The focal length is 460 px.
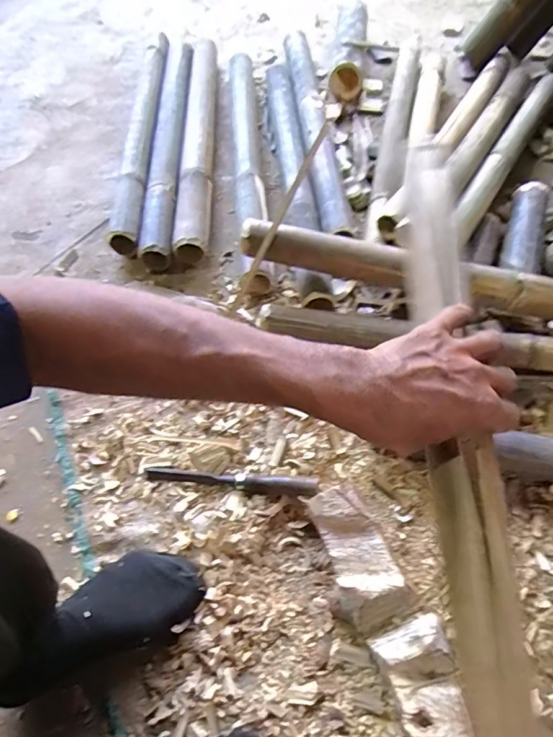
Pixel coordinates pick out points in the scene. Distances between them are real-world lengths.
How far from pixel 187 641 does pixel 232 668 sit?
60 millimetres

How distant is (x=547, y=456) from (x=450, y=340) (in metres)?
0.338

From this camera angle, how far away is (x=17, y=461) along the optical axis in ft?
2.134

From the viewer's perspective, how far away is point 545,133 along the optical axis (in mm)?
964

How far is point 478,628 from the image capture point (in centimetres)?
28.8

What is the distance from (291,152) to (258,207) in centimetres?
16.2

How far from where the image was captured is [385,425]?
0.320 metres

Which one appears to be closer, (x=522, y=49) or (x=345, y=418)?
(x=345, y=418)

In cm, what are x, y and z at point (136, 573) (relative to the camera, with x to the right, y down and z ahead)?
(-16.9, 24.8, 53.4)

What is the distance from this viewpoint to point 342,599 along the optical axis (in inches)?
20.07

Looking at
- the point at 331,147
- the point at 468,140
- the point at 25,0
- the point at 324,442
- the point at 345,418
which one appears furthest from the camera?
the point at 25,0

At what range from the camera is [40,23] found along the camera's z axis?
126.2cm

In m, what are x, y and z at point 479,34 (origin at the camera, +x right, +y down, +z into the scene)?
(0.427, -0.694, 1.048)

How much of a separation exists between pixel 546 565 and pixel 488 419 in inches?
13.55

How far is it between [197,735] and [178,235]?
0.709 meters

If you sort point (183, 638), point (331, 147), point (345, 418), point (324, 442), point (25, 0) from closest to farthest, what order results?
point (345, 418) < point (183, 638) < point (324, 442) < point (331, 147) < point (25, 0)

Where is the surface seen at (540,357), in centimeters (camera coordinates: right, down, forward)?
(34.8, -1.2, 61.1)

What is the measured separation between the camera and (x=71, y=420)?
0.670 metres

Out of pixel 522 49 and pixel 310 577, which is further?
pixel 522 49

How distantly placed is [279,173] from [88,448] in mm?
626

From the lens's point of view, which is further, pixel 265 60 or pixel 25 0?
pixel 25 0

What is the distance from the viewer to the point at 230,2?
4.186 ft

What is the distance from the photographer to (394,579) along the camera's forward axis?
505 mm
